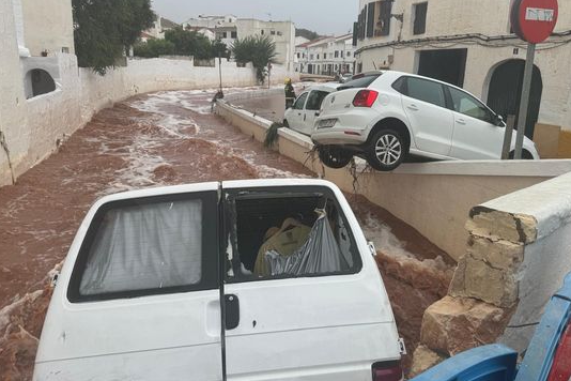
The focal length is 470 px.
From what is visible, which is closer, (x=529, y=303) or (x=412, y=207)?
(x=529, y=303)

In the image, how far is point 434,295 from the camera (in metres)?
6.60

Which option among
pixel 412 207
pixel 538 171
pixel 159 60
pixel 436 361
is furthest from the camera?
pixel 159 60

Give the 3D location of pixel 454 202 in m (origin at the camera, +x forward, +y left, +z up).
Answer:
(7.22, -2.64, -0.19)

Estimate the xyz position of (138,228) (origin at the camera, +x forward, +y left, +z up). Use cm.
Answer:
(281, 87, -23)

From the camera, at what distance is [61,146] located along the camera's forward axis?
1477 centimetres

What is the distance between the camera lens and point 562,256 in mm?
3094

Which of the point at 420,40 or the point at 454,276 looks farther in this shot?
the point at 420,40

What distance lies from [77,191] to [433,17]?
13249mm

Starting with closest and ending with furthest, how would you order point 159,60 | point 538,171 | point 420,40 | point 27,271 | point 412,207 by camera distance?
point 538,171 < point 27,271 < point 412,207 < point 420,40 < point 159,60

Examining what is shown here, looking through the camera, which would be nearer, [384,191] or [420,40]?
[384,191]

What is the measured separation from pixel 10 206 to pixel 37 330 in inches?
173

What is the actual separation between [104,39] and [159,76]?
813 inches

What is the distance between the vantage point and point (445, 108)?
7.80 metres

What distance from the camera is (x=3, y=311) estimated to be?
231 inches

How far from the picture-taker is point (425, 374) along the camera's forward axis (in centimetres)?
149

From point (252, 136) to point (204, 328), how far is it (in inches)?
653

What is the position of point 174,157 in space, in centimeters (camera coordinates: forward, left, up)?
(1577, 370, 109)

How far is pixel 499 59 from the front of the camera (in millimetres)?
14198

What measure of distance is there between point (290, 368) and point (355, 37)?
84.4 feet

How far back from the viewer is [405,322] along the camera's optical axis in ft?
18.6

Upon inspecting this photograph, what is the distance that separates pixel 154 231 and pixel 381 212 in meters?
7.05

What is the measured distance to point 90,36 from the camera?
24.2m
